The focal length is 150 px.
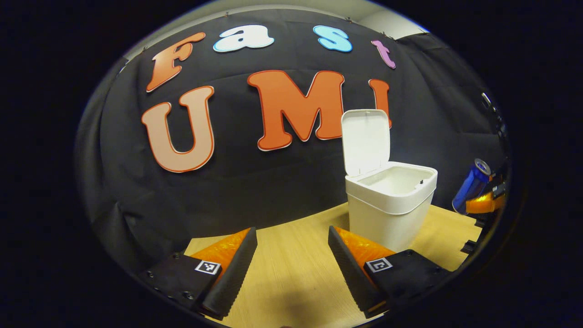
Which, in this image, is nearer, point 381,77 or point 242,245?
point 242,245

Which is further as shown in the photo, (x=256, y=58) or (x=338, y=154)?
(x=338, y=154)

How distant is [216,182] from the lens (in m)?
0.471

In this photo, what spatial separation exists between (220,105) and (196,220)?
0.511m

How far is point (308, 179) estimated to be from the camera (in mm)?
577

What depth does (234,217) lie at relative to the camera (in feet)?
1.713

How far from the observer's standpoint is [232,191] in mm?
498

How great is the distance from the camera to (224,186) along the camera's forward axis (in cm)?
48.5

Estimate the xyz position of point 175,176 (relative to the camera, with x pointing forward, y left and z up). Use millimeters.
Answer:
(417, 434, -41)

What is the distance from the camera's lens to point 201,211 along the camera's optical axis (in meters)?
0.476

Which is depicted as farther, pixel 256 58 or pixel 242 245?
pixel 256 58

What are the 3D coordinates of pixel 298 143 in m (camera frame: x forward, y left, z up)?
(0.524, -0.025, 0.098)

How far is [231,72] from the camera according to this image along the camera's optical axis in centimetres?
36.5

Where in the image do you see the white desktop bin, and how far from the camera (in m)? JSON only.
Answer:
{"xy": [389, 205], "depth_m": 0.234}

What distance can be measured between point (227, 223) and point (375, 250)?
22.84 inches

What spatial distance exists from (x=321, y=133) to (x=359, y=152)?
0.190 meters

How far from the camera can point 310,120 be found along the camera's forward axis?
496 millimetres

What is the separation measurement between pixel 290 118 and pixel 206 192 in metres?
0.431

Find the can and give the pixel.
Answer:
(471, 186)
